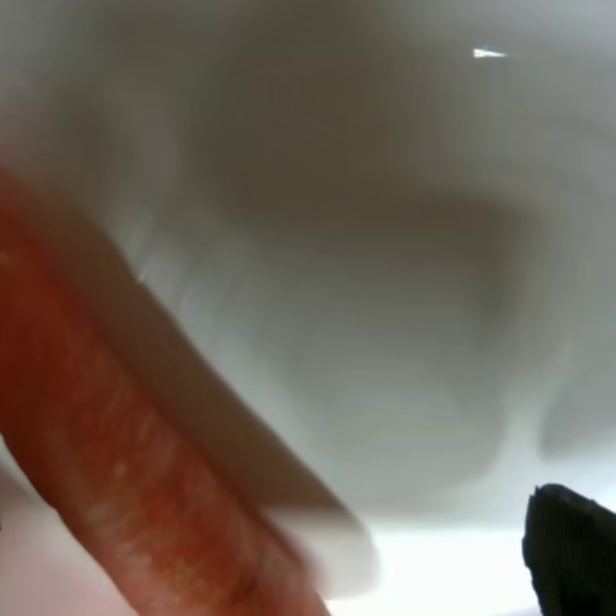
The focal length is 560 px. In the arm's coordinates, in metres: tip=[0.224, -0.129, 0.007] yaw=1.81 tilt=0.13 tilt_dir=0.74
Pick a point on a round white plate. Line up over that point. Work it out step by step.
Round white plate: pixel (445, 205)
Spot straight below the gripper: (253, 447)
Gap right in the image ≈ 0.028 m
Gap up in the image ≈ 0.049 m
Image right, in the arm's axes = (cos(yaw), sin(yaw)) = (cos(1.81), sin(1.81)) = (-0.237, 0.972)
Image up, in the arm's axes = (-sin(yaw), cos(yaw)) = (-0.972, -0.237)
Move = gap right × image right + gap up × image up = 0.028 × (-0.237, 0.972) + 0.049 × (-0.972, -0.237) = (-0.054, 0.016) m
Goal = tip + move = (0.224, -0.129) + (-0.054, 0.016) = (0.170, -0.113) m
Distance to move = √((-0.054)² + 0.016²) = 0.056 m
Lined up to begin with (within 0.02 m)? 0.056 ≥ 0.02, so no
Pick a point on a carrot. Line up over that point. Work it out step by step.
Carrot: pixel (189, 553)
Spot straight below the gripper: (253, 447)
Gap right in the image ≈ -0.011 m
Gap up in the image ≈ -0.002 m
Image right, in the arm's axes = (cos(yaw), sin(yaw)) = (cos(1.81), sin(1.81)) = (-0.237, 0.972)
Image up, in the arm's axes = (-sin(yaw), cos(yaw)) = (-0.972, -0.237)
Move = gap right × image right + gap up × image up = -0.011 × (-0.237, 0.972) + (-0.002) × (-0.972, -0.237) = (0.005, -0.010) m
Goal = tip + move = (0.224, -0.129) + (0.005, -0.010) = (0.229, -0.139) m
Distance to move = √(0.005² + (-0.010)²) = 0.011 m
Lined up to begin with (within 0.02 m)? 0.011 < 0.02, so yes
